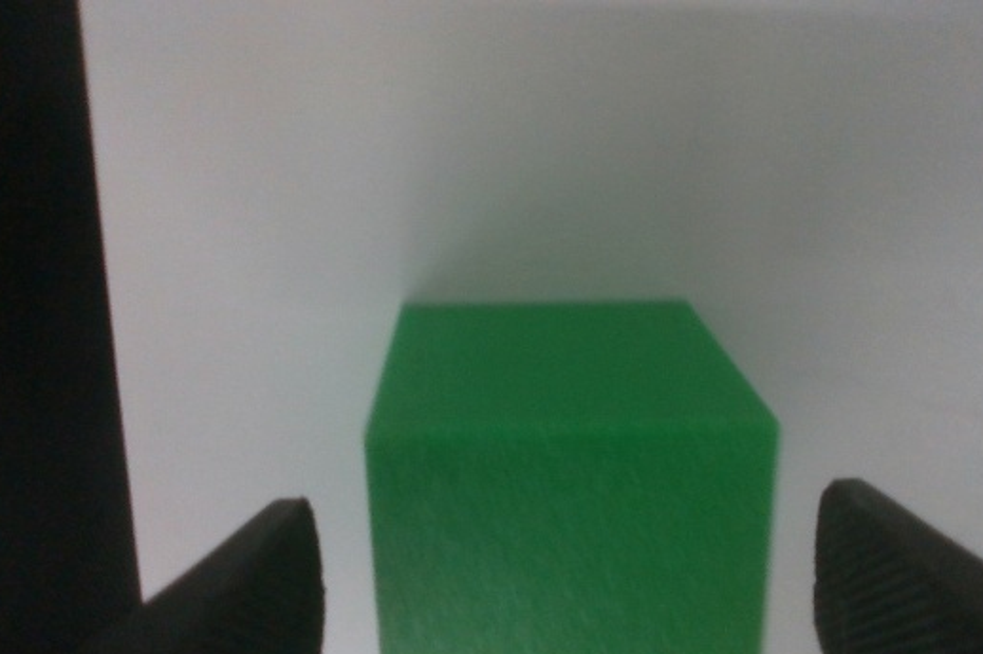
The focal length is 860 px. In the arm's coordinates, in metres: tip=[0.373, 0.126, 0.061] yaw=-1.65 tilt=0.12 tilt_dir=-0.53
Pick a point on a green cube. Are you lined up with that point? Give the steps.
Green cube: pixel (572, 429)
Spot straight below the gripper: (584, 551)
Gap right in the image ≈ -0.002 m
Gap up in the image ≈ 0.024 m
Image right, in the arm's axes = (cos(yaw), sin(yaw)) = (cos(-1.65), sin(-1.65)) = (-0.079, -0.997)
Image up, in the arm's axes = (-sin(yaw), cos(yaw)) = (0.997, -0.079)
Move = gap right × image right + gap up × image up = -0.002 × (-0.079, -0.997) + 0.024 × (0.997, -0.079) = (0.024, 0.000) m
Target = tip + move = (0.373, 0.126) + (0.024, 0.000) = (0.397, 0.126) m
Distance to move = √(0.024² + 0.000²) = 0.024 m
Lined up (within 0.02 m)? 0.024 ≥ 0.02, so no
